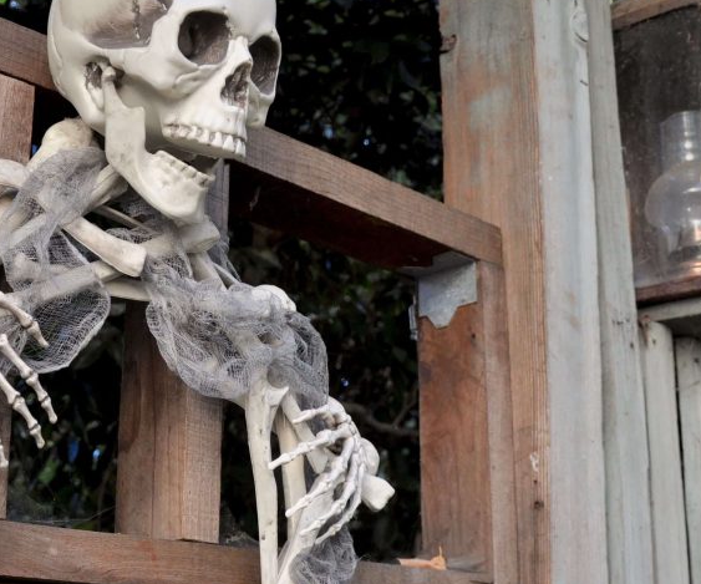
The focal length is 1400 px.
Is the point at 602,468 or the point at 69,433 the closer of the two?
the point at 602,468

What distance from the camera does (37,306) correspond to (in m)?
1.53

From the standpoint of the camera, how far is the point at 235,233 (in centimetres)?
342

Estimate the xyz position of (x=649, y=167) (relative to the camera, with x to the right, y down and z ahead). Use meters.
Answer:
(0.55, -0.23, 2.64)

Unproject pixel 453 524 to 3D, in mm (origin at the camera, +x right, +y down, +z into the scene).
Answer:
(161, 363, 2183)

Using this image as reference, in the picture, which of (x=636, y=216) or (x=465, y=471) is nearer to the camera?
(x=465, y=471)

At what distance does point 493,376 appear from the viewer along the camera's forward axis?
222 centimetres

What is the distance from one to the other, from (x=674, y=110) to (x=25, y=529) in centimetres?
162

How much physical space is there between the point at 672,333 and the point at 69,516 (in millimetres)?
1524

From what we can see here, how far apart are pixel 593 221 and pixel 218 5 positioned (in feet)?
3.19

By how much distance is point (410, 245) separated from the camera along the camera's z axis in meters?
2.22

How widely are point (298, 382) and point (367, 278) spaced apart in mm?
2198

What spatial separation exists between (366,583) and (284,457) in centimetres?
30

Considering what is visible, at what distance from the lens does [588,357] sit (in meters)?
2.31

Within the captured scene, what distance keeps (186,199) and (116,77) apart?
0.16 metres

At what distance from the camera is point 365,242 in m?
2.21

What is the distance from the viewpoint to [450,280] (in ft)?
7.59

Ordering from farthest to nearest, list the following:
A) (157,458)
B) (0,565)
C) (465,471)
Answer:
(465,471) → (157,458) → (0,565)

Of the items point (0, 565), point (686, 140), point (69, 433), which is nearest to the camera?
point (0, 565)

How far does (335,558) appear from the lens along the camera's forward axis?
1.73 meters

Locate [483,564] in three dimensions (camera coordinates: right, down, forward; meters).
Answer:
(0.20, 0.41, 2.12)

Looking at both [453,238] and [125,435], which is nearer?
[125,435]

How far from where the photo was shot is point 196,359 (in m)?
1.66
